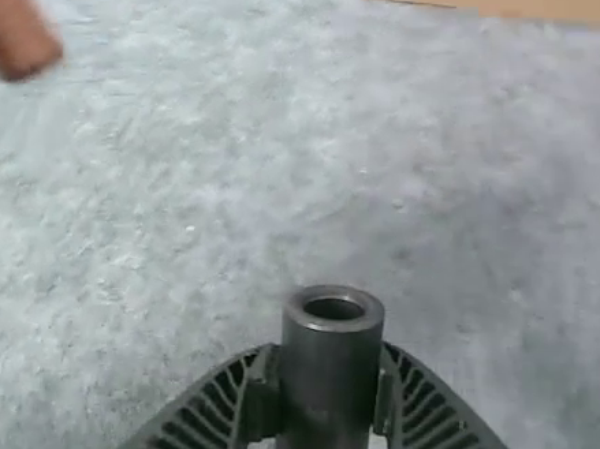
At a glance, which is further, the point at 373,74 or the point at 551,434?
the point at 373,74

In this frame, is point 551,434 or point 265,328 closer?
point 551,434

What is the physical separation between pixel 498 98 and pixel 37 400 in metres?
0.230

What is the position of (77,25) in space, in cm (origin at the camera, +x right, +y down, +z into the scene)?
(-12.5, -11.2, 37.1)

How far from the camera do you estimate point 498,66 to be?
10.93 inches

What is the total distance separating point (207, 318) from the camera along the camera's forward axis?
25.4 cm

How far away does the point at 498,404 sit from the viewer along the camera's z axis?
20.7 cm

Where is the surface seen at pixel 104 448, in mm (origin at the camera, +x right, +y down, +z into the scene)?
(-73, 84, 237)

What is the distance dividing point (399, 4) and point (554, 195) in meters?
0.134

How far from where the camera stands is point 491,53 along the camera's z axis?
0.282 metres

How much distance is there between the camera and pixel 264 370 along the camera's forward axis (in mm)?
121

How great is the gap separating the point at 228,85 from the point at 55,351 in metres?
0.148

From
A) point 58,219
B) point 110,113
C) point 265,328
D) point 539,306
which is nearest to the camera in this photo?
point 539,306

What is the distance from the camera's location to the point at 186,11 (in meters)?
0.354

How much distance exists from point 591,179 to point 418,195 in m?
0.069

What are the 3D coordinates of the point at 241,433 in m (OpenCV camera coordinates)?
(-0.010, 0.036, 0.106)

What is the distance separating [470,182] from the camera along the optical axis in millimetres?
252

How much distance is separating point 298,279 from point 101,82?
167 mm

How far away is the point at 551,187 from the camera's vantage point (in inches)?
9.47

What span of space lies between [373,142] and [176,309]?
0.111 metres

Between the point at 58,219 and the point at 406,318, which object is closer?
the point at 406,318

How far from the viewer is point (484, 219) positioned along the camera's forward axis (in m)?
0.242

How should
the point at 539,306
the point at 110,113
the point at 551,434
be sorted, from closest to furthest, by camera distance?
the point at 551,434 < the point at 539,306 < the point at 110,113
